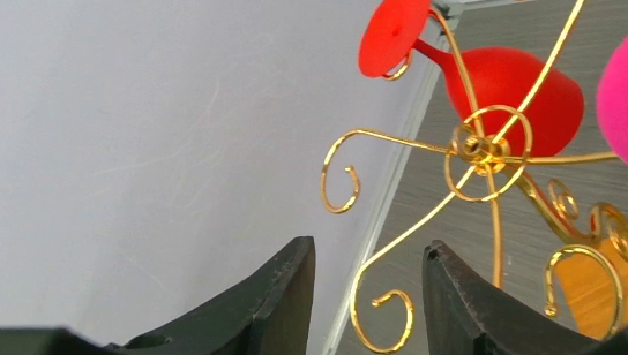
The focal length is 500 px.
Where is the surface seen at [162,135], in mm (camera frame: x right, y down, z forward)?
(-197, -55, 689)

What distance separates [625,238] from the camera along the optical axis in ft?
1.159

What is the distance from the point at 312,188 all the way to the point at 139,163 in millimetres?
266

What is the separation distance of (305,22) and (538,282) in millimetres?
498

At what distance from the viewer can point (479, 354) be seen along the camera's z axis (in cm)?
6.6

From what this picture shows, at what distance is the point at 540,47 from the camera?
653mm

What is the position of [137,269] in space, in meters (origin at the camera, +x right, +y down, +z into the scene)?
(-0.233, 0.124, 0.700)

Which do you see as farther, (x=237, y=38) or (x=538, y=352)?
(x=237, y=38)

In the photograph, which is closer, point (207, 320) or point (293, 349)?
point (207, 320)

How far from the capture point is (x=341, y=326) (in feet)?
2.604

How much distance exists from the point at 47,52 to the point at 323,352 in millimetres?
579

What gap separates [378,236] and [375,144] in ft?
0.556

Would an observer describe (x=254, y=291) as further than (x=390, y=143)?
No

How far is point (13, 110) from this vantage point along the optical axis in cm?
60.4

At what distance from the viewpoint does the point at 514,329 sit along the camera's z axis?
0.076 metres

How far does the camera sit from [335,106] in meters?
0.816

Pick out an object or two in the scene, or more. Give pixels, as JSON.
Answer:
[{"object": "red glass", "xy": [508, 92]}]

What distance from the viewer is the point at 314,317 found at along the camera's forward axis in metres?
0.853
